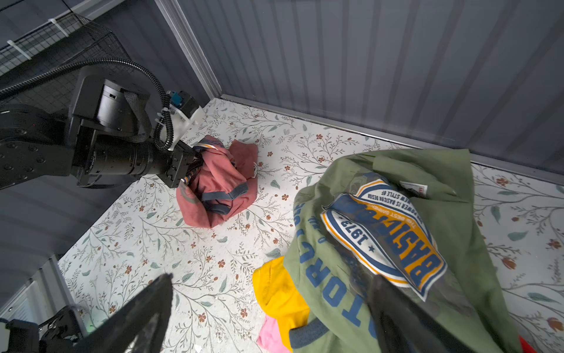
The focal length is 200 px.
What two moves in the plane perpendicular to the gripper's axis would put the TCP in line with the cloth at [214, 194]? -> left 11.6 cm, then down 13.8 cm
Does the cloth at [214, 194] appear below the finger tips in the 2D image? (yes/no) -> no
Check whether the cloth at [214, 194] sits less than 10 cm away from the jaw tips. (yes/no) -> no
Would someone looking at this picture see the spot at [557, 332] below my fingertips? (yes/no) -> yes
